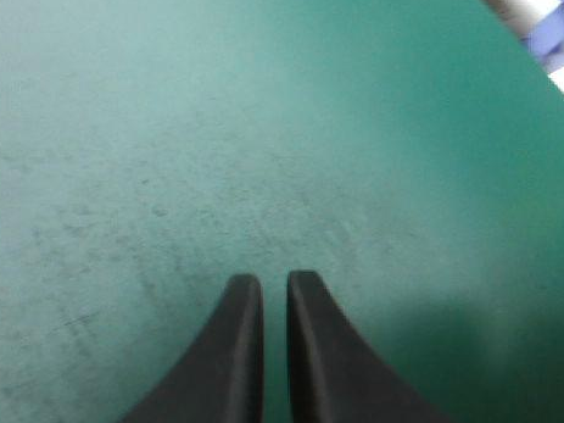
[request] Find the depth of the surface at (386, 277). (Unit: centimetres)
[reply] Approx. 48.8 cm.
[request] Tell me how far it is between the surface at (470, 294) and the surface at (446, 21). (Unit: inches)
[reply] Approx. 13.4 in.
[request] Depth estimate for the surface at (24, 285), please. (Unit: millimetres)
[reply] Approx. 348 mm.
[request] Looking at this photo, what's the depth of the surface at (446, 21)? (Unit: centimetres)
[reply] Approx. 69.2 cm.
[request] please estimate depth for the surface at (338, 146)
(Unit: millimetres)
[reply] Approx. 542 mm.
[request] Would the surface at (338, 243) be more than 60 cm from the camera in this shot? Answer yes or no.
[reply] No.
